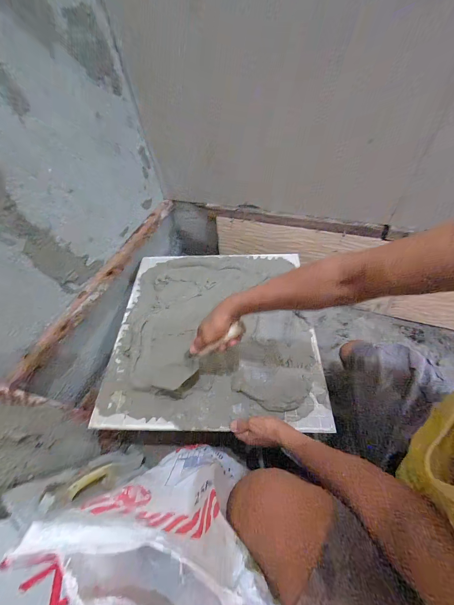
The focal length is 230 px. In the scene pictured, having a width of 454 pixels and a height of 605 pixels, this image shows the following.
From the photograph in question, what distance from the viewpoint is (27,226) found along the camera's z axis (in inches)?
22.64

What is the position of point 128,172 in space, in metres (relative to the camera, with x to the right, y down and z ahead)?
(-0.364, -0.478, 0.861)

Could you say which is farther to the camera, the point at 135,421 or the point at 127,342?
the point at 127,342

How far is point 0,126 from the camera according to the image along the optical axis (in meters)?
0.49

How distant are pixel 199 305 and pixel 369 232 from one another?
0.63 m

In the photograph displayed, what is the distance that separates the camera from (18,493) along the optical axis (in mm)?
460

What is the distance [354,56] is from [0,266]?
0.85 m

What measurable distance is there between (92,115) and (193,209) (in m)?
0.47

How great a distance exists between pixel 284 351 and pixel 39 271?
27.35 inches

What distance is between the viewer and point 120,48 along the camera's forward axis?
74.2 cm

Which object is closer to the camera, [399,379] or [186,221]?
[399,379]

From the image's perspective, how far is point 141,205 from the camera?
97.4cm

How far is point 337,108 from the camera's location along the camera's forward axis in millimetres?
558

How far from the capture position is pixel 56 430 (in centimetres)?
58.9

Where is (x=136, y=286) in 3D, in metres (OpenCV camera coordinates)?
(-0.322, -0.057, 0.832)

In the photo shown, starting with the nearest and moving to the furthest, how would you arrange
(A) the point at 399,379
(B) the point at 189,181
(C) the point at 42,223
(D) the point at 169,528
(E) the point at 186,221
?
(D) the point at 169,528, (A) the point at 399,379, (C) the point at 42,223, (B) the point at 189,181, (E) the point at 186,221

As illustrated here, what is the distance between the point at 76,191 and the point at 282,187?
644 mm

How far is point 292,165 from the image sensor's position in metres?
0.73

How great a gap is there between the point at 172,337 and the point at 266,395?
316 mm

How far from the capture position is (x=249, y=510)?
0.33 meters

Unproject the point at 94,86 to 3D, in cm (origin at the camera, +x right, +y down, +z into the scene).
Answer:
(-37.8, -61.4, 66.4)

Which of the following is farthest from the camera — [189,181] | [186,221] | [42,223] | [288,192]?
[186,221]

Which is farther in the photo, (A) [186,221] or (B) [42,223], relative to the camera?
(A) [186,221]
